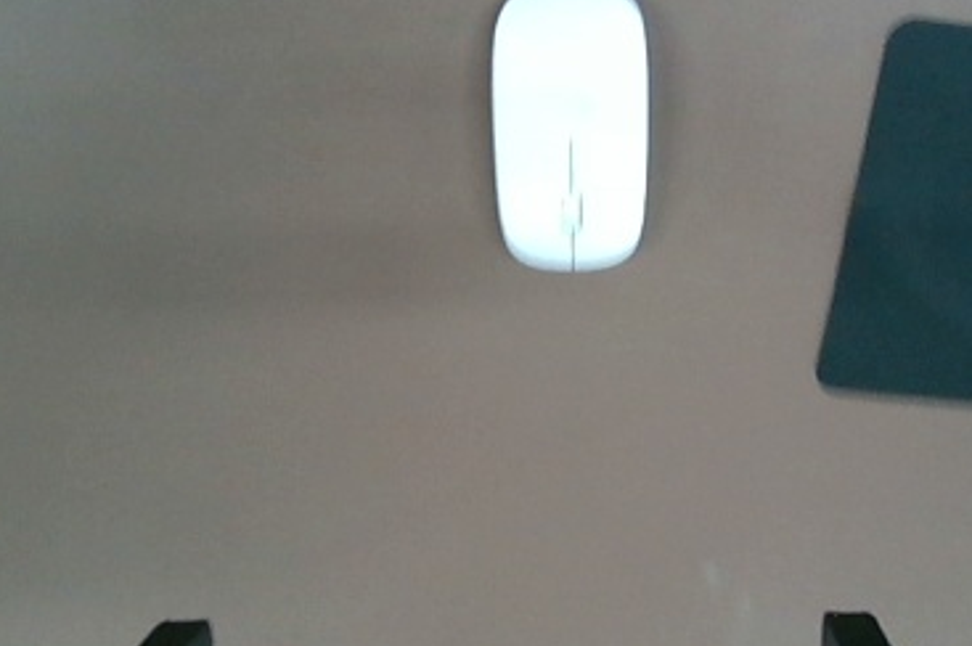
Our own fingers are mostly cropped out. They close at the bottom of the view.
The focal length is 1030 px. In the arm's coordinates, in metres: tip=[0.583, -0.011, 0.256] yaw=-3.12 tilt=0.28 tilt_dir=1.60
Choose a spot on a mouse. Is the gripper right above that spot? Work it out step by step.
Mouse: pixel (573, 120)
Going straight down, the gripper lands at: (557, 173)
Error right in the image ~ 0.006 m
Error up in the image ~ 0.021 m
Image right, in the arm's axes = (cos(yaw), sin(yaw)) = (cos(-3.12), sin(-3.12)) = (-1.000, -0.022)
Image up, in the arm's axes = (-sin(yaw), cos(yaw)) = (0.022, -1.000)
Move = error right * image right + error up * image up = 0.006 * (-1.000, -0.022) + 0.021 * (0.022, -1.000) = (-0.006, -0.021) m
New position = tip + move = (0.583, -0.011) + (-0.006, -0.021) = (0.577, -0.032) m
Length of the move = sqrt((-0.006)**2 + (-0.021)**2) = 0.022 m
Lined up (within 0.02 m)? 0.022 >= 0.02, so no
